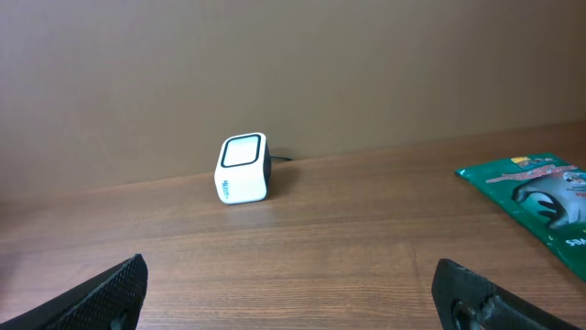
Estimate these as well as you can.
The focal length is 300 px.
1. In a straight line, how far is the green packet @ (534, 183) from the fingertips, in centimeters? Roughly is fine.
43
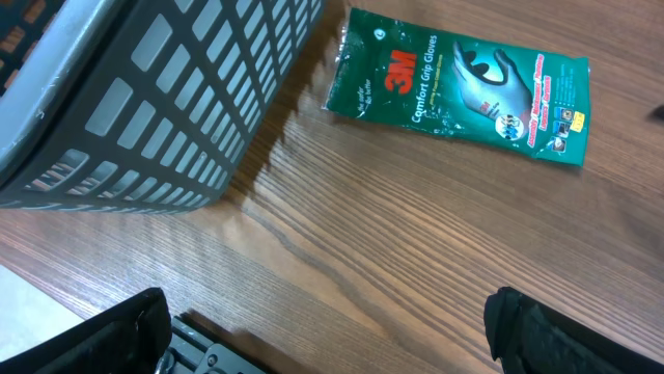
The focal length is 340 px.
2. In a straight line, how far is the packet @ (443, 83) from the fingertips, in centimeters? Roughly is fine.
35
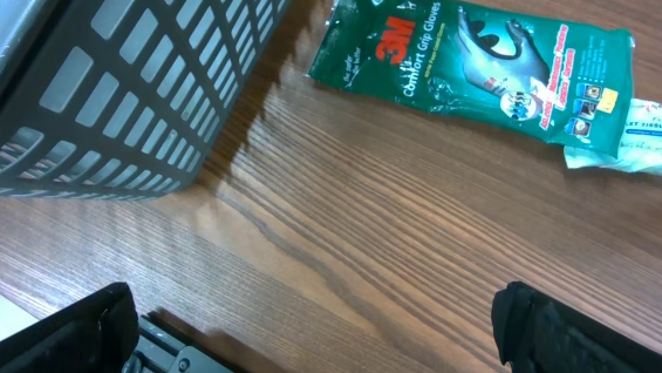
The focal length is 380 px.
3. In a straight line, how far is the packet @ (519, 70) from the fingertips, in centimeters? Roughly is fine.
36
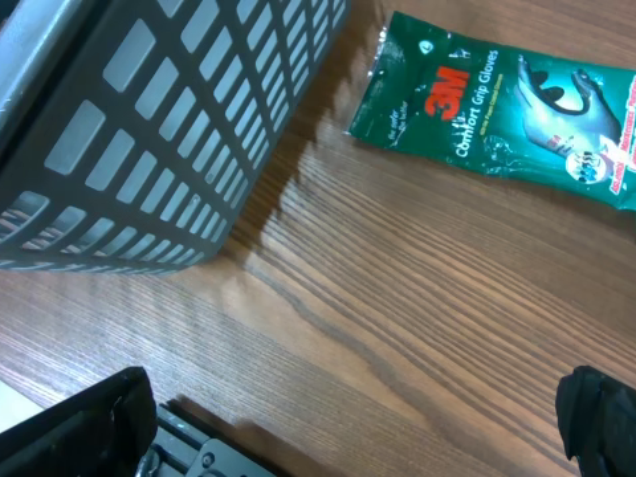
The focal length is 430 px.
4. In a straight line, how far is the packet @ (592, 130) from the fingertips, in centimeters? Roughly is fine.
37
